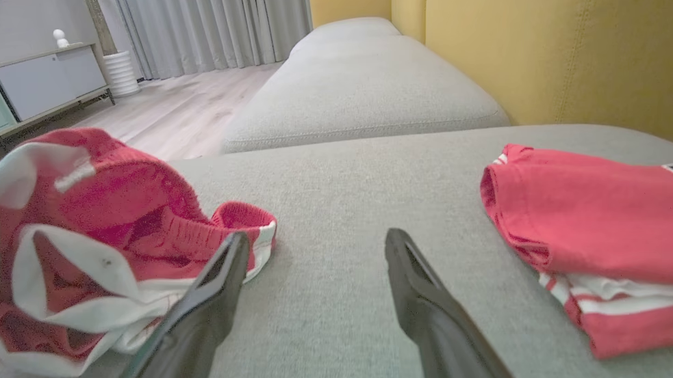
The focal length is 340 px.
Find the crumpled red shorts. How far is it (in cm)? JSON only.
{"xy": [98, 214], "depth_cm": 18.9}
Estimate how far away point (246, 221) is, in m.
0.256
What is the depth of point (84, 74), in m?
2.527
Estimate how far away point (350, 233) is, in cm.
25.8
